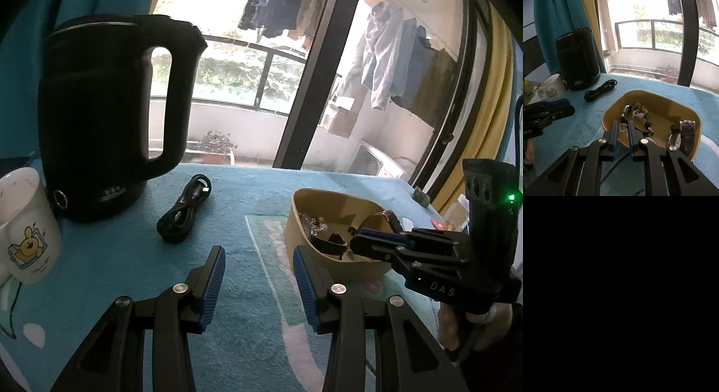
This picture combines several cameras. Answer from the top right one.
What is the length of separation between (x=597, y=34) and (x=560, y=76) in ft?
0.772

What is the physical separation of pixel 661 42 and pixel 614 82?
1.620m

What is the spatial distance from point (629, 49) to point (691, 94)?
1739 millimetres

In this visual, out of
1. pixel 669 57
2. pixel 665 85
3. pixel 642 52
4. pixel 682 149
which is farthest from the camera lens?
pixel 642 52

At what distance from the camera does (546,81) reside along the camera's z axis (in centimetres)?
29.9

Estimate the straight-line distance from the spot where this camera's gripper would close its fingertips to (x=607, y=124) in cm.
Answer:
4.0

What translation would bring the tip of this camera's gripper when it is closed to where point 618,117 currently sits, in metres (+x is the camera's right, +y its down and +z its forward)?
(-0.008, -0.001, 0.057)

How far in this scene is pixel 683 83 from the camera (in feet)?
1.172

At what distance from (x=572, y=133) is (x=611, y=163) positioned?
0.118 meters

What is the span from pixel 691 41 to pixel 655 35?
146.7 centimetres

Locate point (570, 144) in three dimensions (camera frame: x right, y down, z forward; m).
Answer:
(-0.117, 0.105, 0.168)

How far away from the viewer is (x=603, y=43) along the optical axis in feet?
5.568

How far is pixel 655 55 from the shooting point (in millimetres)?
1497

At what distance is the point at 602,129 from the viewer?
19.4 cm

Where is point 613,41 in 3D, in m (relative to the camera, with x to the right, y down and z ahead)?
(-0.171, -1.169, 1.663)

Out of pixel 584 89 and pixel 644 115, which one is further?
pixel 584 89

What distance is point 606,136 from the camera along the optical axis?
0.290ft

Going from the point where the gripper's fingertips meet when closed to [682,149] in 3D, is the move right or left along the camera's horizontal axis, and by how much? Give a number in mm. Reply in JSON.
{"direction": "right", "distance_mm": 74}

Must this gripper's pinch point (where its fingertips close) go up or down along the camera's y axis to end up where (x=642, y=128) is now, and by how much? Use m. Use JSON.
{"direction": "down", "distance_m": 0.020}

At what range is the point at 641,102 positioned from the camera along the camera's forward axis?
201 millimetres

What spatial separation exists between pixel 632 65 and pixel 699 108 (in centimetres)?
180.8

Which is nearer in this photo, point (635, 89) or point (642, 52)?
point (635, 89)

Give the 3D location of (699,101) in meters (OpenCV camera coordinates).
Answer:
(0.230, 0.009, 0.200)

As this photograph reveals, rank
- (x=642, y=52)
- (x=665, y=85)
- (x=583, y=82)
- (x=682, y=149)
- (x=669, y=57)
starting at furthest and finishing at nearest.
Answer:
(x=642, y=52)
(x=669, y=57)
(x=583, y=82)
(x=665, y=85)
(x=682, y=149)

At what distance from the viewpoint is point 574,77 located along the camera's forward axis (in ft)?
0.951

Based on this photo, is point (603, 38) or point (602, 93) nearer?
point (602, 93)

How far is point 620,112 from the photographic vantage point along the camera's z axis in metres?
0.187
